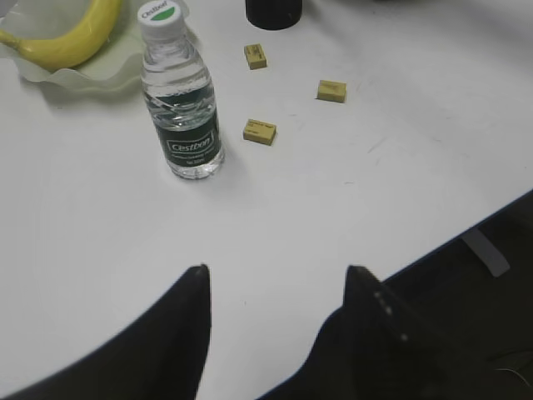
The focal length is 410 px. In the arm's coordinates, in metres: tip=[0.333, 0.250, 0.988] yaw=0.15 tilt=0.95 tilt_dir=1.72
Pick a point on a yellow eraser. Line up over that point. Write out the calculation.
Yellow eraser: at (261, 132)
Going straight down, the gripper lands at: (267, 396)
Error right in the picture: about -0.008 m
Error up in the picture: about 0.248 m
Picture right, in the arm's axes = (cos(yaw), sin(yaw)) = (cos(0.15), sin(0.15)) = (0.989, 0.149)
Picture up, in the arm's axes = (-sin(yaw), cos(yaw)) = (-0.149, 0.989)
Move = error right * picture right + error up * picture up = -0.008 * (0.989, 0.149) + 0.248 * (-0.149, 0.989) = (-0.045, 0.244) m
Target = tip + move = (0.333, 0.250) + (-0.045, 0.244) = (0.288, 0.494) m
Distance to move = sqrt((-0.045)^2 + 0.244^2) = 0.248 m
Lined up to begin with (within 0.02 m)? 0.248 >= 0.02, so no
